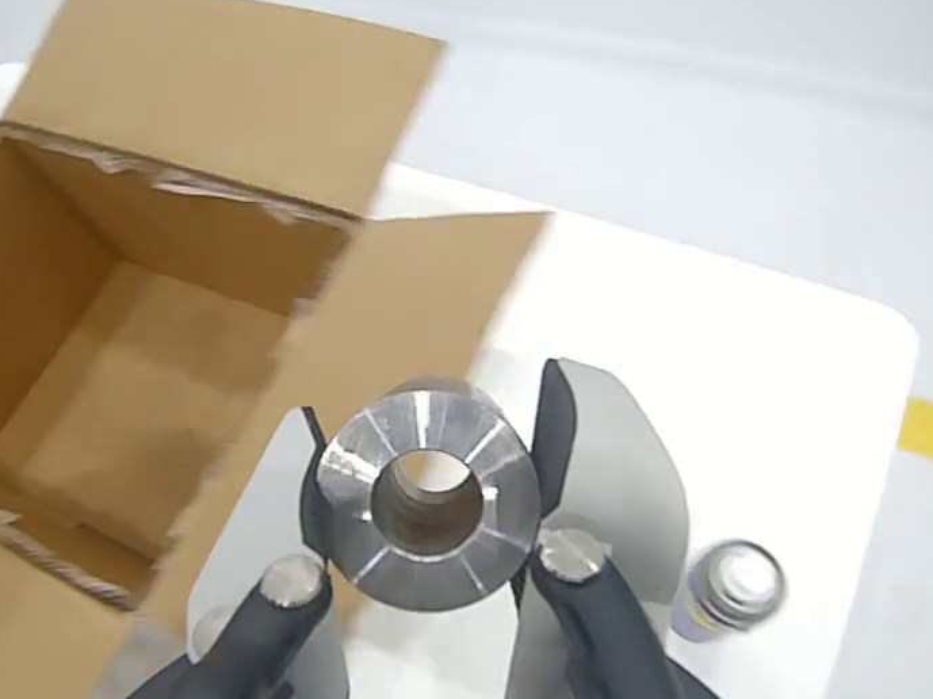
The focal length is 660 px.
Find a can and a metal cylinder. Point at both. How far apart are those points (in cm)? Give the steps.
Can: at (733, 585), depth ≈ 31.2 cm
Metal cylinder: at (455, 541), depth ≈ 11.2 cm
Gap in the image plane ≈ 14.7 cm
Depth gap = 31.2 - 11.2 = 20.0 cm
Straight-line distance = √(gap in the image plane² + depth gap²) = √(14.7² + 20.0²) = 24.8 cm
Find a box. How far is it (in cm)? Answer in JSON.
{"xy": [41, 337], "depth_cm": 53.1}
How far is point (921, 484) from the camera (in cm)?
96.5
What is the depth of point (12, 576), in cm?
29.0
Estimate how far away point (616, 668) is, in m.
0.074
